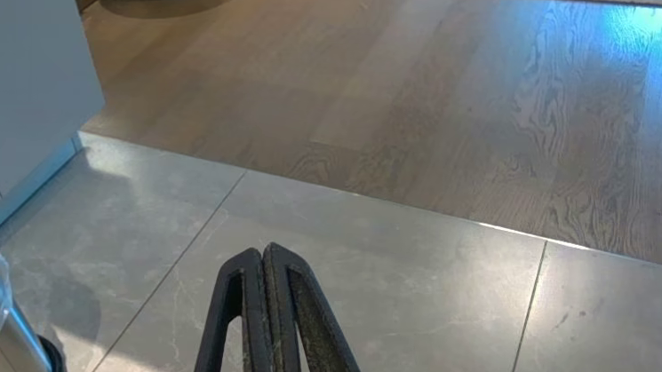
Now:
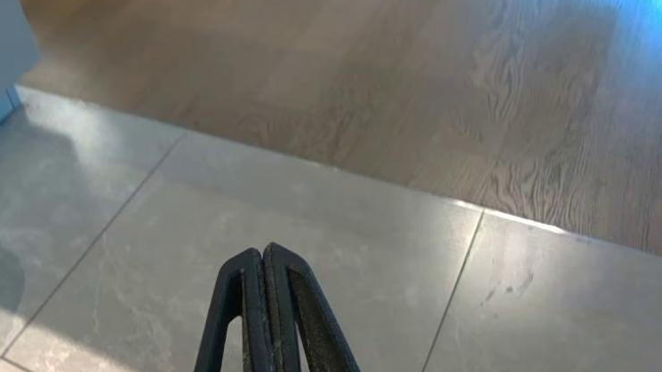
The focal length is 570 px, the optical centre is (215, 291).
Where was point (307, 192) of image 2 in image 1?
[371, 225]
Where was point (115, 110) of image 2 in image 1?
[175, 153]
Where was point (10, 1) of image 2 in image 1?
[84, 51]
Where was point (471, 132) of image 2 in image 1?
[523, 168]
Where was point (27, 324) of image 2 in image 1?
[107, 353]
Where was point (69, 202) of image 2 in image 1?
[139, 238]
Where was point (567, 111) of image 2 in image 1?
[613, 148]
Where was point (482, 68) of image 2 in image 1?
[526, 110]
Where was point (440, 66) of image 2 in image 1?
[484, 109]
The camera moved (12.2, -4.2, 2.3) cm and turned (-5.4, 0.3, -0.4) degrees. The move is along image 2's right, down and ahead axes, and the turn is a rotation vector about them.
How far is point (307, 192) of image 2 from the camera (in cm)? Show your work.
In image 1: (371, 225)
Lens distortion: small
With the camera's turn undone = (371, 225) rotated by (5.4, -0.3, 0.4) degrees = (371, 171)
Disparity in x = 371 − 307 = 64 px
Pixels from centre = 371 − 215 = 156 px
Depth = (focal length × move right − pixels from centre × move ahead) ÷ disparity = (570 × 12.2 − 156 × 2.3) ÷ 64 = (6954 − 358.8) ÷ 64 = 6595.2 ÷ 64 = 103.0 cm
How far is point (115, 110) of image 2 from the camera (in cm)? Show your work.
In image 1: (175, 153)
Lens distortion: small
With the camera's turn undone = (175, 153) rotated by (5.4, -0.3, 0.4) degrees = (172, 94)
Disparity in x = 172 − 115 = 57 px
Pixels from centre = 172 − 215 = -43 px
Depth = (focal length × move right − pixels from centre × move ahead) ÷ disparity = (570 × 12.2 − (-43) × 2.3) ÷ 57 = (6954 − (-98.9)) ÷ 57 = 7052.9 ÷ 57 = 123.7 cm
